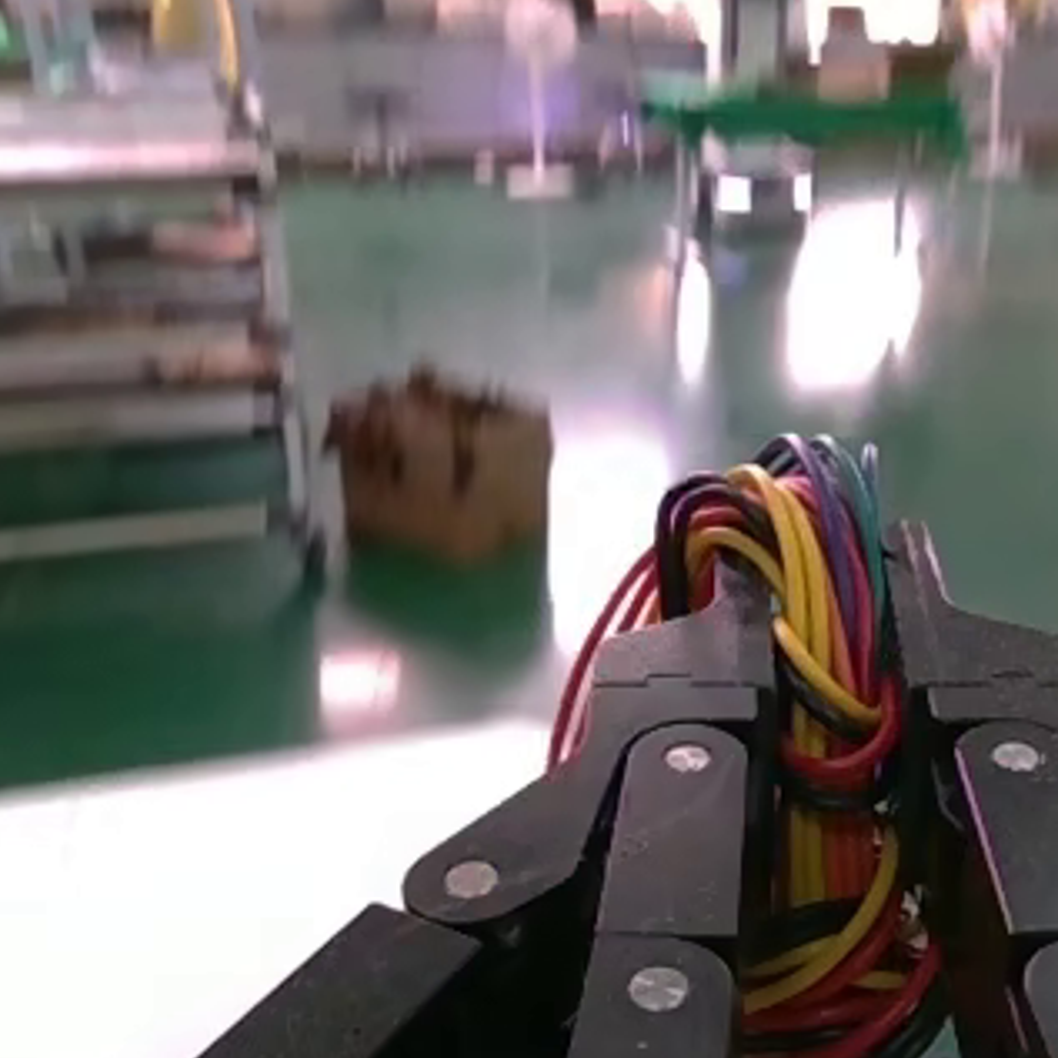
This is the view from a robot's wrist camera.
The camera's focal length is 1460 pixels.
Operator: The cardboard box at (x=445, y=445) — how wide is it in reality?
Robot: 0.44 m
